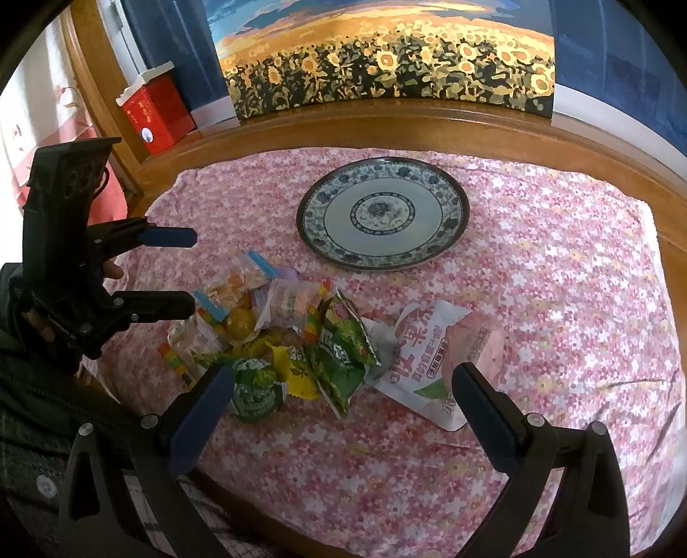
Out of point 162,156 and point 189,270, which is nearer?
point 189,270

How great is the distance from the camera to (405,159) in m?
0.294

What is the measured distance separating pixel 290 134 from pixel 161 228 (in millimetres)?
240

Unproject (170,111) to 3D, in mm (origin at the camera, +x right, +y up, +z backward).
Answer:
(-418, 424, -423)

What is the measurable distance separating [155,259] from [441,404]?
394 millimetres

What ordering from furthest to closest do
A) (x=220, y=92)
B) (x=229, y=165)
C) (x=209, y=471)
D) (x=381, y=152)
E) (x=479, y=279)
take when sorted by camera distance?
(x=220, y=92) → (x=229, y=165) → (x=381, y=152) → (x=479, y=279) → (x=209, y=471)

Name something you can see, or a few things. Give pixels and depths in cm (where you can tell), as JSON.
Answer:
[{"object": "sunflower painting", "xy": [386, 60]}, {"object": "raised wooden ledge", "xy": [429, 124], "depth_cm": 26.3}, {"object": "red box", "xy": [154, 111], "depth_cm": 38.6}]

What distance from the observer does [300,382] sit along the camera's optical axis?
16.2 cm

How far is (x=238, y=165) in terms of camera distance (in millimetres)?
384

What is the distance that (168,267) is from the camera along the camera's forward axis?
297 millimetres

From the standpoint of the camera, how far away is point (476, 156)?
26.8 centimetres

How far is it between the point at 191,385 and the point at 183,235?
134 millimetres

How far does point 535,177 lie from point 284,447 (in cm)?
36.4

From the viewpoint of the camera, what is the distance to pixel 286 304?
18.0 centimetres

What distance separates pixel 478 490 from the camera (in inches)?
4.14

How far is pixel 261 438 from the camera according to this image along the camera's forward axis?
0.478ft

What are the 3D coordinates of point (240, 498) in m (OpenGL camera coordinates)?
(-0.070, -0.142, -0.124)

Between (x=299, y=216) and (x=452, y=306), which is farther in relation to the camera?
(x=299, y=216)
